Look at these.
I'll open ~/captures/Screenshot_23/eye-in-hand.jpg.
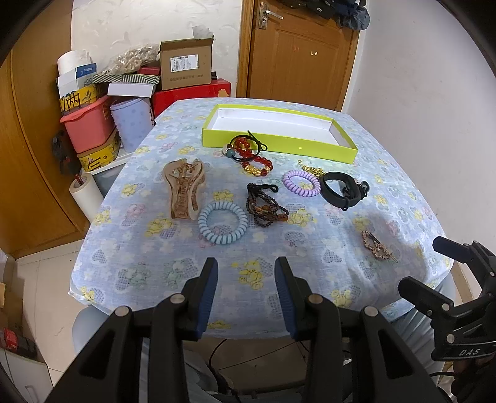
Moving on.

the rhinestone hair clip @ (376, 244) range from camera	20 cm.
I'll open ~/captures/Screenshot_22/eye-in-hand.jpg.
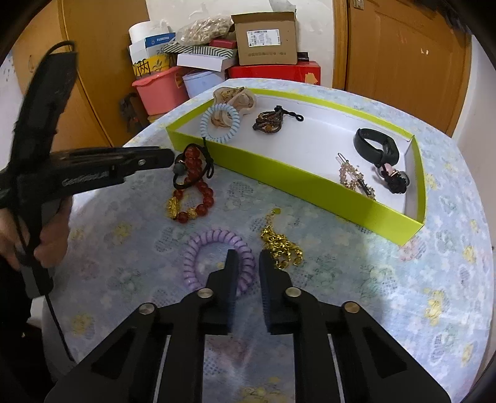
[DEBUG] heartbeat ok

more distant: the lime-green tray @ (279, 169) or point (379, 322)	The lime-green tray @ (279, 169).
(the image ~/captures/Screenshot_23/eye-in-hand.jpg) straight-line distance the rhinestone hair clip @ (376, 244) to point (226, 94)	95 cm.
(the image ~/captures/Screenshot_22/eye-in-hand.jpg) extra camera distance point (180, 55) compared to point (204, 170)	39 cm.
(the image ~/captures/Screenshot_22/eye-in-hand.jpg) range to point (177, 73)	66 cm.
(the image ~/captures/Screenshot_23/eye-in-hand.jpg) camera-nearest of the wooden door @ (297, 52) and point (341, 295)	Point (341, 295).
